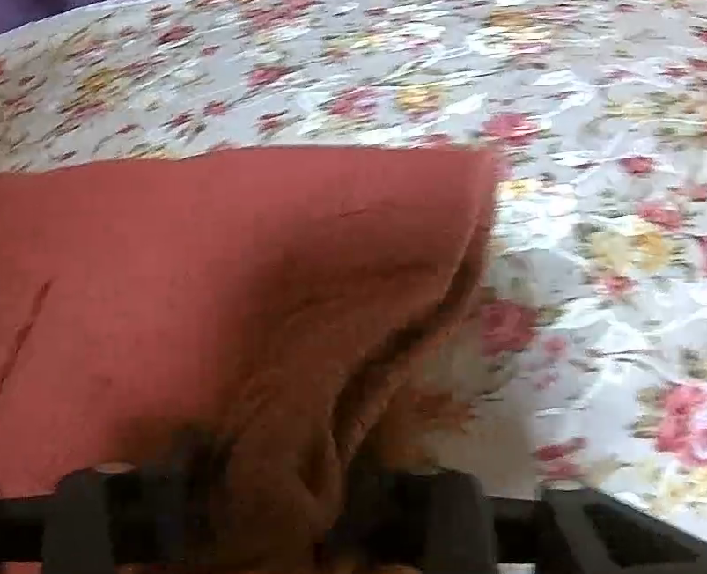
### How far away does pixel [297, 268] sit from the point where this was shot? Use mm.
Approx. 176 mm

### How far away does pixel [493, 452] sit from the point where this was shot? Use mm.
Approx. 172 mm

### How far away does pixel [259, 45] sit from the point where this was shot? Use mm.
Approx. 366 mm

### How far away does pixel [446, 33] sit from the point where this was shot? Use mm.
Approx. 338 mm

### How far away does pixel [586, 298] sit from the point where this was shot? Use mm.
Approx. 201 mm

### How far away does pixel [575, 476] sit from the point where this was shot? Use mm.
Approx. 163 mm

